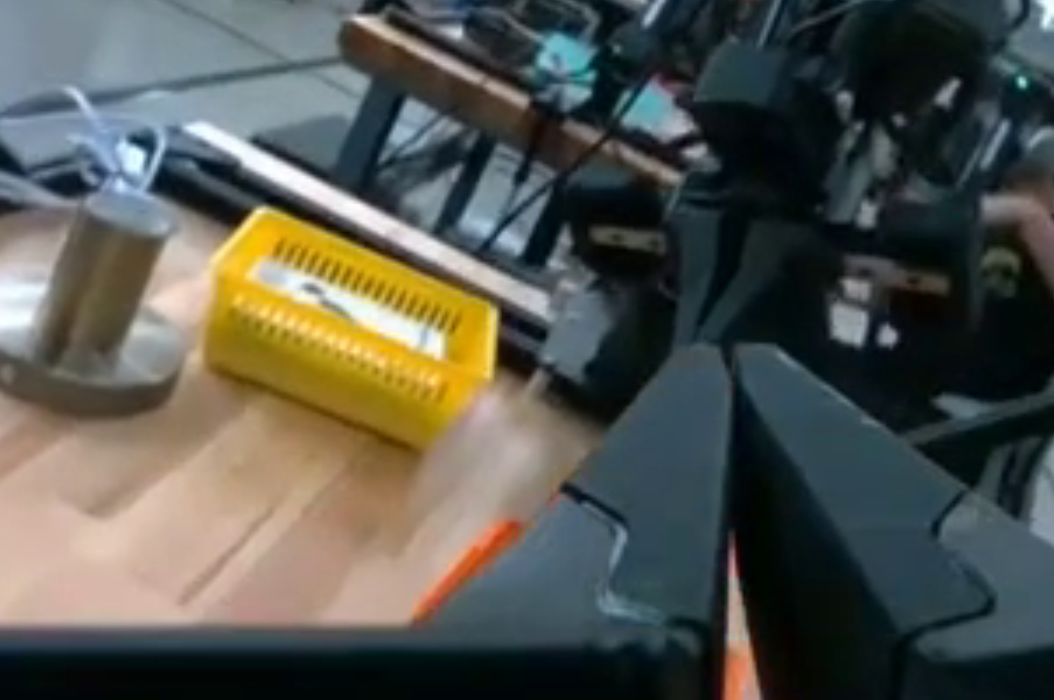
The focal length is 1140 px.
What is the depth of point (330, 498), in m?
0.535
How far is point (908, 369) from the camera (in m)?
0.487
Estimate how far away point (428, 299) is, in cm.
69.0
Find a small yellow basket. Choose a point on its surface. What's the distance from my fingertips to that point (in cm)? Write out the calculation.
Where the fingertips would meet: at (749, 408), depth ≈ 11.0 cm
Small yellow basket: at (337, 327), depth ≈ 58.7 cm
Forward = object depth - fingertip depth = 58.7 - 11.0 = 47.7 cm
Right of the fingertips ≈ -16.9 cm
Down from the fingertips ≈ 4.2 cm
Straight-line distance = √(forward² + right² + down²) = √(47.7² + (-16.9)² + 4.2²) = 50.8 cm
